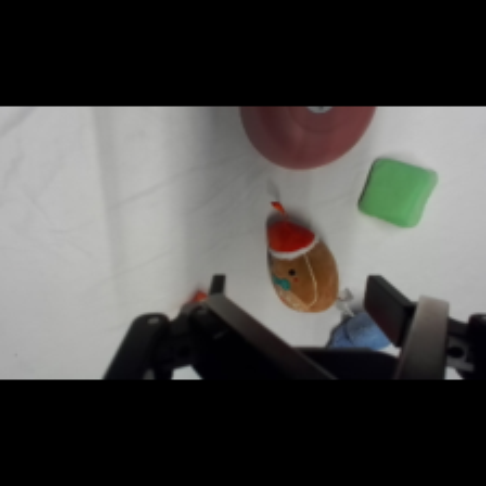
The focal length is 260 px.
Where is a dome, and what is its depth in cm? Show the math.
Pixel: (307, 133)
Edge pixels: (248, 137), (359, 137)
Size in the image = 359 - 248 = 111 px
Physical size: about 13.6 cm
Depth = focal length * physical size / size in the image = 260 * 13.6 / 111 = 31.9 cm
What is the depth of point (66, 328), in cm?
42.6
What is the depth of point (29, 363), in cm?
44.2
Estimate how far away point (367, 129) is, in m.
0.359
